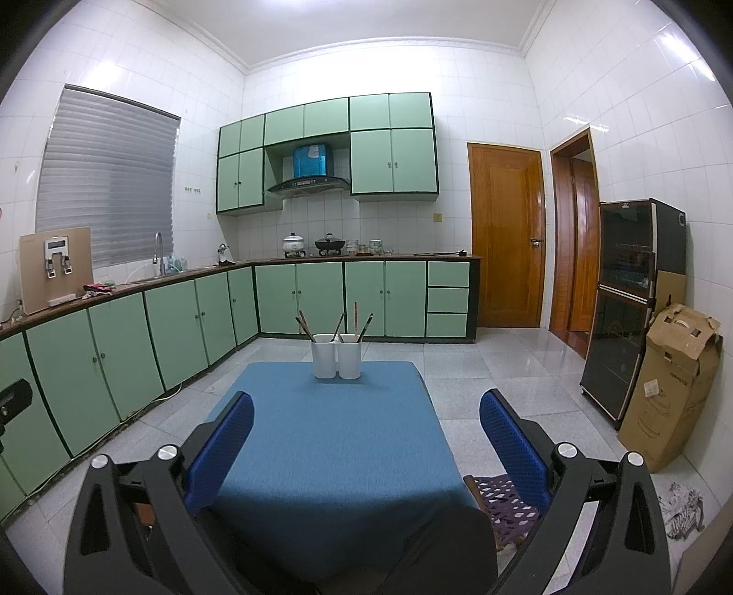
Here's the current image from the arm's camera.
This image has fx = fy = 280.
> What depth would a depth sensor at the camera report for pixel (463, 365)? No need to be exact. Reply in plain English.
From the lens, pixel (463, 365) is about 7 ft away.
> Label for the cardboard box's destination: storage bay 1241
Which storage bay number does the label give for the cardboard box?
Storage bay 1241
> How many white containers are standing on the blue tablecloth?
Two
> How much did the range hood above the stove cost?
I can't tell its price from the photo.
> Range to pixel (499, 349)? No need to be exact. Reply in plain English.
In this image, the depth of pixel (499, 349) is roughly 8 ft.
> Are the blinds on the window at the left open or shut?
Shut
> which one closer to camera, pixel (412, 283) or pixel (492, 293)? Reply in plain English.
Between pixel (412, 283) and pixel (492, 293), the one that comes first in depth is pixel (412, 283).
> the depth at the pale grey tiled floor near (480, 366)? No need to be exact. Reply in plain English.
From where the picture was taken, the pale grey tiled floor near (480, 366) is about 7 ft away.
